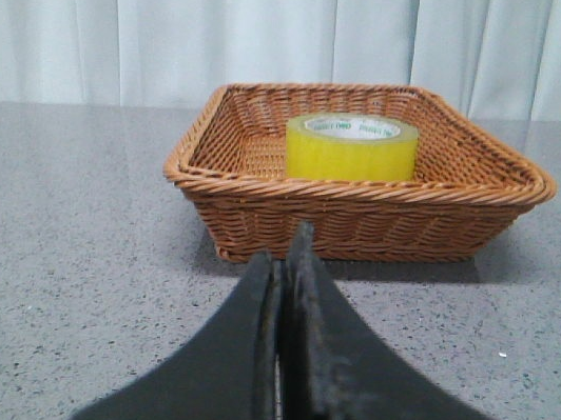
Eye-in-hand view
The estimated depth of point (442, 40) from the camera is 72.7 cm.
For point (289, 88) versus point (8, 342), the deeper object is point (289, 88).
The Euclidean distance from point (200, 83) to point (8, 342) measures 56.0 cm.
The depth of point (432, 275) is 33.8 cm.
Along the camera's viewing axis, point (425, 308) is 30.3 cm out.
